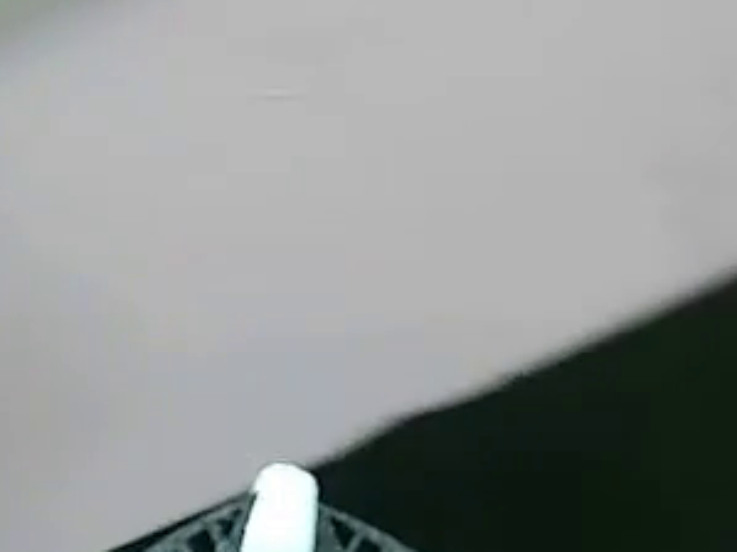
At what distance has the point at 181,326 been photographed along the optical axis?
371 mm

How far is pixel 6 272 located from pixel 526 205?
17.5cm

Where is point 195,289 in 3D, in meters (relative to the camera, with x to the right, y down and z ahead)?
(-0.057, 0.004, 0.368)

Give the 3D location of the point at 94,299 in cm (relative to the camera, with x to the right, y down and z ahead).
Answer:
(-8.9, 0.8, 35.9)

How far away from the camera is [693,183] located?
401 mm

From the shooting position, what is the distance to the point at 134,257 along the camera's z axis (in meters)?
0.359

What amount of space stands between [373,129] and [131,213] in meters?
0.082

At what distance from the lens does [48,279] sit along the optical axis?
35.3 cm

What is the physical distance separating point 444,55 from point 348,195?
0.054 m

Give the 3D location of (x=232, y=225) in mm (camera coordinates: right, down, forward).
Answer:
(-44, -16, 364)

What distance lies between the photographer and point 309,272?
376mm

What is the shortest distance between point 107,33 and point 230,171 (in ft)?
0.186

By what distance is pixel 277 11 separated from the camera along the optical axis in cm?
34.7

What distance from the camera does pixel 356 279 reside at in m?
0.382

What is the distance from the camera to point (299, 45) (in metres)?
0.351

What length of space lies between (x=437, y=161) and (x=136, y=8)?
10.8cm

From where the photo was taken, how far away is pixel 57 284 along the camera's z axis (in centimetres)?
35.5

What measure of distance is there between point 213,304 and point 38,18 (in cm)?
10.4
